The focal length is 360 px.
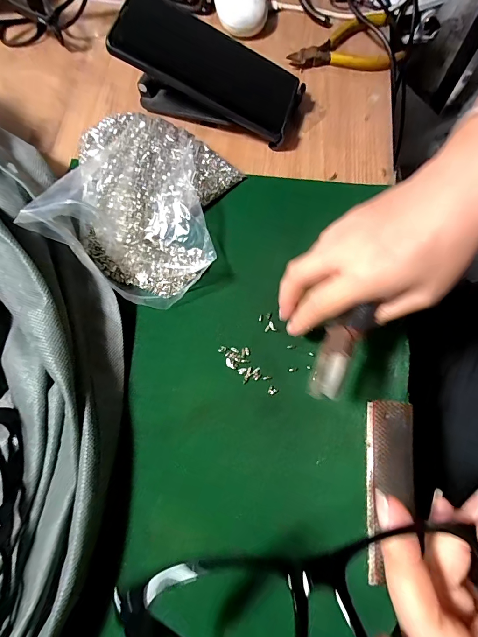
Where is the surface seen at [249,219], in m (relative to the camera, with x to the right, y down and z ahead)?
(0.010, -0.091, 0.331)

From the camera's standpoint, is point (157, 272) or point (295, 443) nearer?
point (295, 443)

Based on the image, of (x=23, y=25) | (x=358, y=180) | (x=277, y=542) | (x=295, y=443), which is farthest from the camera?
(x=23, y=25)

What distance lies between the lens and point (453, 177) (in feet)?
0.64

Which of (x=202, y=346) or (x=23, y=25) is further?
(x=23, y=25)

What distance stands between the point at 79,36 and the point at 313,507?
0.53m

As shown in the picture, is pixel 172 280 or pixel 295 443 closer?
pixel 295 443

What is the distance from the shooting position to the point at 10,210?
10.41 inches

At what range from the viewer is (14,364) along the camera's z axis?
26.3 centimetres

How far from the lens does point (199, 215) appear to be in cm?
31.0

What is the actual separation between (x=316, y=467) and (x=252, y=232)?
20.3cm

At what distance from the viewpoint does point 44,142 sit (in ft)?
1.20

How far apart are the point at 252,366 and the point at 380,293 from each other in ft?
0.38

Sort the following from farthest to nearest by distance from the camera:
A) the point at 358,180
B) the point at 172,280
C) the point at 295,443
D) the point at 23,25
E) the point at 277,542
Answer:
the point at 23,25
the point at 358,180
the point at 172,280
the point at 295,443
the point at 277,542

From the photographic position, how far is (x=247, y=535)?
0.24 metres

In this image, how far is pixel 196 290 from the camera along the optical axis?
304mm

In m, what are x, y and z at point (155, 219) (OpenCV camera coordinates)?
(-0.071, -0.084, 0.307)

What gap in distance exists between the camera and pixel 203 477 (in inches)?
10.07

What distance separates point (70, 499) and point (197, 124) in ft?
1.13

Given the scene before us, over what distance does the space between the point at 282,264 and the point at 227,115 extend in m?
0.15

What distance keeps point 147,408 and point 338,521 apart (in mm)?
159

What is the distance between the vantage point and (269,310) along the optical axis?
11.69 inches

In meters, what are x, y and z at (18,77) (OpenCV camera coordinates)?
(-0.237, -0.259, 0.395)
